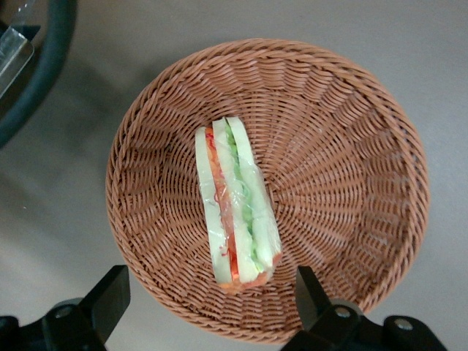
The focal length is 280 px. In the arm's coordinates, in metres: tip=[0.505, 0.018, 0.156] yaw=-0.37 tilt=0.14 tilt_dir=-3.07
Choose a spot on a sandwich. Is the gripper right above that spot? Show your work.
Sandwich: pixel (236, 204)
Where the gripper would land: (226, 238)
Gap right in the picture ≈ 0.005 m
Gap up in the picture ≈ 0.020 m
Picture right, in the arm's axes = (cos(yaw), sin(yaw)) = (cos(-0.37), sin(-0.37)) = (0.932, -0.362)
Picture up, in the arm's axes = (-sin(yaw), cos(yaw)) = (0.362, 0.932)
Move = gap right · picture right + gap up · picture up = 0.005 · (0.932, -0.362) + 0.020 · (0.362, 0.932) = (0.012, 0.017) m
Goal = tip + move = (0.505, 0.018) + (0.012, 0.017) = (0.517, 0.035) m
Distance to move = √(0.012² + 0.017²) = 0.021 m
Lined up (within 0.02 m)? 0.021 ≥ 0.02, so no
